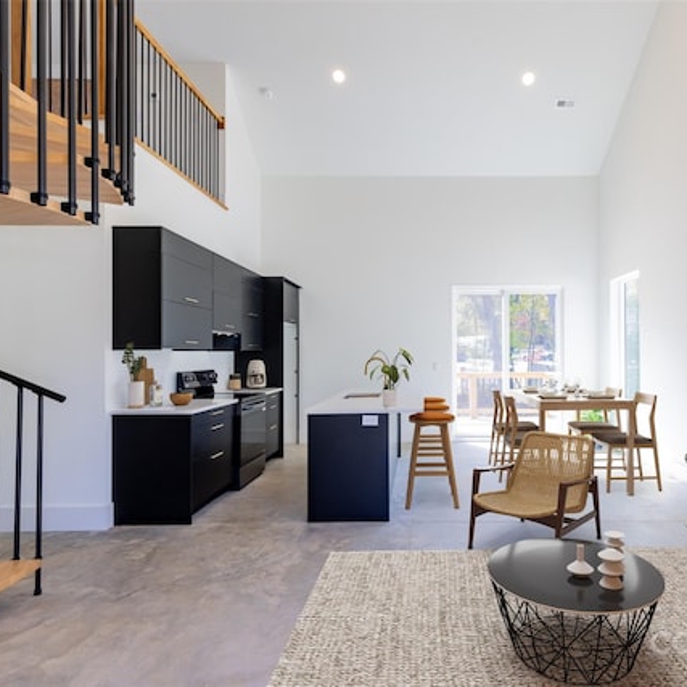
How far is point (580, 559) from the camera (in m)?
2.195
